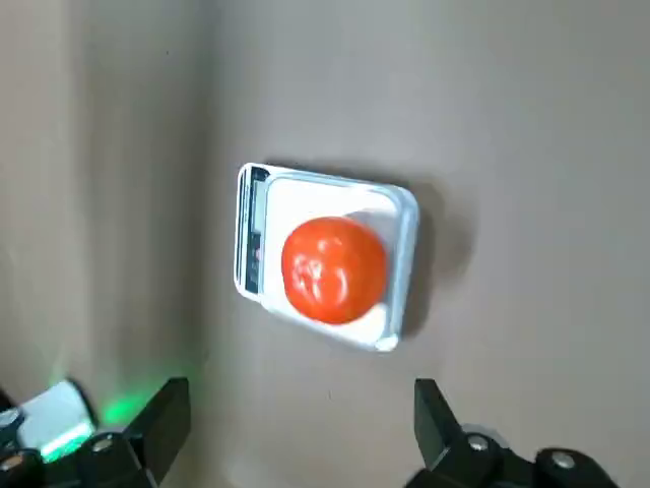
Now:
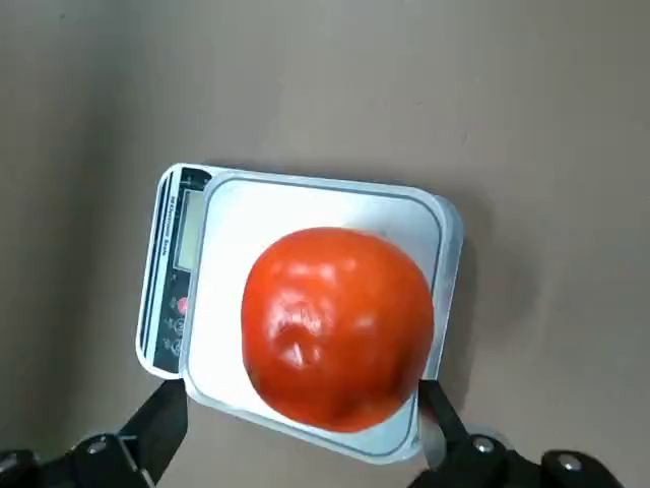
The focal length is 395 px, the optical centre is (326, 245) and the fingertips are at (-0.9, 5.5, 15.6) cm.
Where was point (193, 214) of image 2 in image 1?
[260, 197]
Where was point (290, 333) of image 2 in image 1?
[302, 277]
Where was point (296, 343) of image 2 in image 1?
[305, 282]
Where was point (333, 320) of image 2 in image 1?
[323, 271]
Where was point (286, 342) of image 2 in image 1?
[300, 281]
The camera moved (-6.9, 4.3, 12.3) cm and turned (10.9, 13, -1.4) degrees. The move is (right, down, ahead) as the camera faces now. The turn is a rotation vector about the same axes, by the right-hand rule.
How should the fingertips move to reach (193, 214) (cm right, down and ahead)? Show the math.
In image 1: (260, 197)
Lens distortion: small
Without the rotation = (260, 197) rotated by (-10.9, -13, 1.4) degrees = (163, 269)
Disparity in y = 269 - 214 = 55 px
Pixels from centre = 269 - 245 = 24 px
Depth = (focal length * move down - pixels from centre * move ahead) / disparity = (395 * 4.3 - 24 * 12.3) / 55 = (1698.5 - 295.2) / 55 = 1403.3 / 55 = 25.5 cm
Right of the camera = (x - centre x) * depth / focal length = (193 - 326) * 25.5 / 395 = -8.6 cm
Down from the camera = (y - centre y) * depth / focal length = (214 - 245) * 25.5 / 395 = -2.0 cm
Offset = (right, down, depth) - fingertips = (-8.6, -2.0, 25.5) - (-0.9, 5.5, 15.6) = (-7.7, -7.5, 9.9) cm
Between the fingers? no
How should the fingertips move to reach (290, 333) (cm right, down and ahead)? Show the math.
In image 1: (302, 277)
Lens distortion: small
Without the rotation = (302, 277) rotated by (-10.9, -13, 1.4) degrees = (205, 356)
Disparity in x = 205 - 290 = -85 px
Pixels from centre = 205 - 326 = -121 px
Depth = (focal length * move right - pixels from centre * move ahead) / disparity = (395 * (-6.9) - (-121) * 12.3) / (-85) = (-2725.5 - (-1488.3)) / (-85) = -1237.2 / (-85) = 14.6 cm
Right of the camera = (x - centre x) * depth / focal length = (290 - 326) * 14.6 / 395 = -1.3 cm
Down from the camera = (y - centre y) * depth / focal length = (333 - 245) * 14.6 / 395 = 3.3 cm
Offset = (right, down, depth) - fingertips = (-1.3, 3.3, 14.6) - (-0.9, 5.5, 15.6) = (-0.4, -2.2, -1.0) cm
Between the fingers? no
